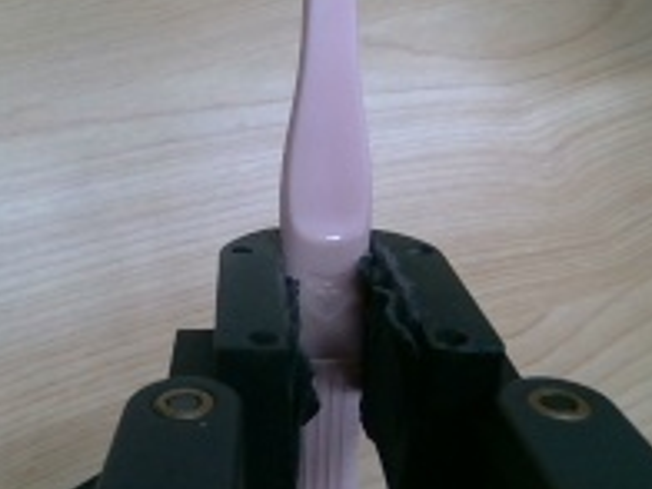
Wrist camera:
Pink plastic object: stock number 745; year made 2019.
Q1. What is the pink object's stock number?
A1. Its stock number is 745.

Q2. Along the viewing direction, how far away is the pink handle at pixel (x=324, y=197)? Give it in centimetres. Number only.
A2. 10.3

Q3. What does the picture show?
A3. The picture shows a slim pink plastic object held between the black jaws of a gripper, over a light wood-grain surface.

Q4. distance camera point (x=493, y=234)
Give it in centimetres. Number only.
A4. 22.8

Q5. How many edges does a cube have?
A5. Twelve edges

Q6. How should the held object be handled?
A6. Grip it firmly but gently around its sides so it doesn't slip or bend.

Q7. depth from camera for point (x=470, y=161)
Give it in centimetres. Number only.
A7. 22.9

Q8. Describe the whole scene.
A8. A black gripper holds a slim pink plastic object upright in the view between its two jaws. The object has a smooth upper part and a ridged lower part. Behind it is a light surface with a wood grain pattern.

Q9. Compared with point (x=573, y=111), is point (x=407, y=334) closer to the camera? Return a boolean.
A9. True

